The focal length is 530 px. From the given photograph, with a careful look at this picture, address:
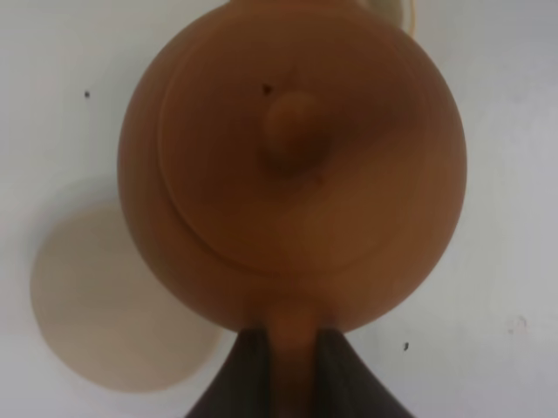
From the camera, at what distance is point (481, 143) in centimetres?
24.3

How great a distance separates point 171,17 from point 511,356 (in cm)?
23.2

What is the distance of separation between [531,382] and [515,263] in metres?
0.07

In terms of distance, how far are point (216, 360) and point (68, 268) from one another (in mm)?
93

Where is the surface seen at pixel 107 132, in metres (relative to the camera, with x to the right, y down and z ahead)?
(-0.081, -0.036, 0.256)

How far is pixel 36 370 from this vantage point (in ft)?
0.99

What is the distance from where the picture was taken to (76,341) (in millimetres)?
294

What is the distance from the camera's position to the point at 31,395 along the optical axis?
30.6 cm

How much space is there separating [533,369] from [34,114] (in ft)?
0.91

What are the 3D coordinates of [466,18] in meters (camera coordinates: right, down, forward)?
(0.082, -0.082, 0.232)

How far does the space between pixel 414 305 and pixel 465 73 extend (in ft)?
0.37

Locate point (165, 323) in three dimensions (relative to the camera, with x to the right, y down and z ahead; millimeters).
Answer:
(-60, 62, 285)

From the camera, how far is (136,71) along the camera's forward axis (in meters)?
0.25

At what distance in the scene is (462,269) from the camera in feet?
0.84

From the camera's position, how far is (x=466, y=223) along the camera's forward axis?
0.25m

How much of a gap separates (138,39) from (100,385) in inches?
7.48

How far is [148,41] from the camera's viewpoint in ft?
0.81

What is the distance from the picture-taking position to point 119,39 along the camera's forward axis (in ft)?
0.81
